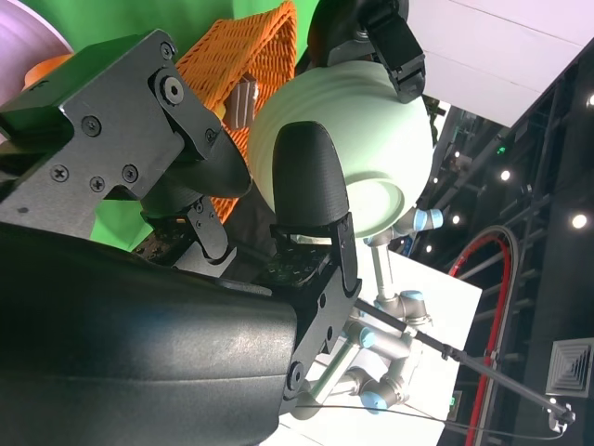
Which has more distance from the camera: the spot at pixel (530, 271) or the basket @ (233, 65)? The spot at pixel (530, 271) is further away.
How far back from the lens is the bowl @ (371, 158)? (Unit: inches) 12.0 inches from the camera.
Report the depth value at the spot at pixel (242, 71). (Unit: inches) It's about 14.0 inches away.
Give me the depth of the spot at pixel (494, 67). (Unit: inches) Its depth is about 88.7 inches.
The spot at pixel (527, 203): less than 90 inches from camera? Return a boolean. false
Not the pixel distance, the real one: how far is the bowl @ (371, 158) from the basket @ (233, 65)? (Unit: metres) Around 0.166 metres, point to point.
